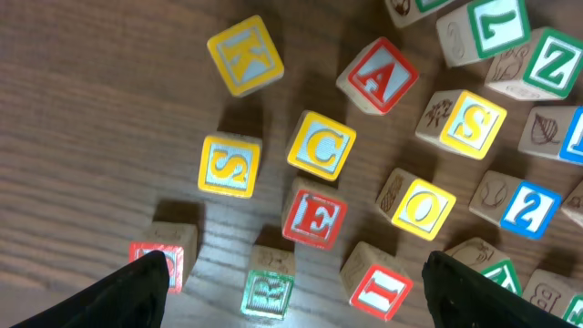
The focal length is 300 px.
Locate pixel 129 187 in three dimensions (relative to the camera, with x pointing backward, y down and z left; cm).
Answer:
(-18.7, 1.5, 10.4)

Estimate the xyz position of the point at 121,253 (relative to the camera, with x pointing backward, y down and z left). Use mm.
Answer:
(-195, 59, 114)

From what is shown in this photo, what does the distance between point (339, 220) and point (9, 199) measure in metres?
0.205

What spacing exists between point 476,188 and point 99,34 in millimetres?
256

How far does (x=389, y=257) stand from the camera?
0.199 metres

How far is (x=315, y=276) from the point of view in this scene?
0.676 ft

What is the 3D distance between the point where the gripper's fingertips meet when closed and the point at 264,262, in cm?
9.0

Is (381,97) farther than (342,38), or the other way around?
(342,38)

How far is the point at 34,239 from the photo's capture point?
189mm

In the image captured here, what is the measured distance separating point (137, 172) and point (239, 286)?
0.334ft

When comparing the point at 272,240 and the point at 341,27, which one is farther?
the point at 272,240

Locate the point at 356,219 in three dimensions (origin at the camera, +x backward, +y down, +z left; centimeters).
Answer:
(-19.9, 3.7, -4.2)

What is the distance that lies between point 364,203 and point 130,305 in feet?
0.499

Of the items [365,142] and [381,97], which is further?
[365,142]

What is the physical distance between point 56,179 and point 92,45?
8.6 centimetres

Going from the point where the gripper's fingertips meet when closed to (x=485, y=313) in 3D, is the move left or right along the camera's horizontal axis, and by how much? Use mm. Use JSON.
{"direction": "right", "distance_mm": 44}

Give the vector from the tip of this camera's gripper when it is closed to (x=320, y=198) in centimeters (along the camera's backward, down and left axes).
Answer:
(-6.9, -1.5, -1.6)

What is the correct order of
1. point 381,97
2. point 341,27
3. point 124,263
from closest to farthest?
point 381,97, point 341,27, point 124,263

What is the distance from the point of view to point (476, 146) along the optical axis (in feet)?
0.538

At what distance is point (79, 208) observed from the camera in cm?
18.7

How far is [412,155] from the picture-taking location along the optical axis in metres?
0.193

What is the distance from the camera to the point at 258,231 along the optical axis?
0.197 m

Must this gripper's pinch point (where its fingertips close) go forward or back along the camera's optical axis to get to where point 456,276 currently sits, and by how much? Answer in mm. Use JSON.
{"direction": "back", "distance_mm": 18}

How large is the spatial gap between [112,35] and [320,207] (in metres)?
0.155

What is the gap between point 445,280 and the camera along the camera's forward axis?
0.082 m

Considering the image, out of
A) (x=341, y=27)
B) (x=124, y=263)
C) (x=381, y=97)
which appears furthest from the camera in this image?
(x=124, y=263)

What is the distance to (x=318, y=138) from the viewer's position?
157mm
